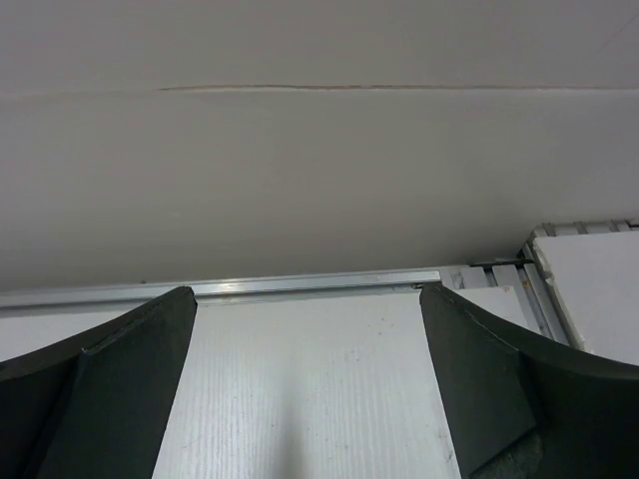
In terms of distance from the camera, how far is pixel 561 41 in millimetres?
210

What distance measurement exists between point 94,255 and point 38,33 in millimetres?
192

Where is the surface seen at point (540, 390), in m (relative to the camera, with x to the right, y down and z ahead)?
(0.038, 0.026, 0.068)

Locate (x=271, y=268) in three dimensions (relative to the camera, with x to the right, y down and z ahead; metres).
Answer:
(-0.047, 0.025, 0.365)

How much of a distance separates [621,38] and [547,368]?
9.09 inches

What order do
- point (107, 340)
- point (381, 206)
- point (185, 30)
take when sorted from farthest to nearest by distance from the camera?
point (381, 206), point (185, 30), point (107, 340)

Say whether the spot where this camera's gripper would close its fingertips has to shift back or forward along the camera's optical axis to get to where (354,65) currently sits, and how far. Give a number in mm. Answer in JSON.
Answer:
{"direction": "forward", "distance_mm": 60}

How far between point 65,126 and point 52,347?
0.596 feet

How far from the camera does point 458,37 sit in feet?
0.66

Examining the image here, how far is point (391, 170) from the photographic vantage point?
27.9cm

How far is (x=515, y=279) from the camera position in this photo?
1.134 ft

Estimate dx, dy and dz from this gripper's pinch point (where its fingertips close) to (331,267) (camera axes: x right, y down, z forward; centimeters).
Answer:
(1.5, 0.5, 22.4)

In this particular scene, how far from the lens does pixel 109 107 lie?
0.707 feet

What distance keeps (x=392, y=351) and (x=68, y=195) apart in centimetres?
25.6

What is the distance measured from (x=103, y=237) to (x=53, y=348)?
9.77 inches

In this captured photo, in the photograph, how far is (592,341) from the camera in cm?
29.6

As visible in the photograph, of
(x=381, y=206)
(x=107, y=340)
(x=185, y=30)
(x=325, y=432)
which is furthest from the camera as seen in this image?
(x=381, y=206)

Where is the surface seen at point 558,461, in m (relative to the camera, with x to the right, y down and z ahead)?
(0.041, 0.038, 0.067)

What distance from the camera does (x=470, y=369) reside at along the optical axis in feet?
0.33

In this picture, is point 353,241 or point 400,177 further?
point 353,241

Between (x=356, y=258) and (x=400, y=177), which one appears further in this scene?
(x=356, y=258)

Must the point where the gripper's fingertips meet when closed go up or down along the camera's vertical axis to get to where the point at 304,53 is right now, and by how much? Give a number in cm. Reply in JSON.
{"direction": "up", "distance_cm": 11.6}

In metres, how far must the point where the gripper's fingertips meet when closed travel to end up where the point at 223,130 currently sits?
0.13

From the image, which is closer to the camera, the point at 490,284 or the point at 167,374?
the point at 167,374

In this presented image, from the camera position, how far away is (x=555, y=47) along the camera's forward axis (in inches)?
8.36

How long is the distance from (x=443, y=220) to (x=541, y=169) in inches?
3.22

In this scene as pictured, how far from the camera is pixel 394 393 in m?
0.28
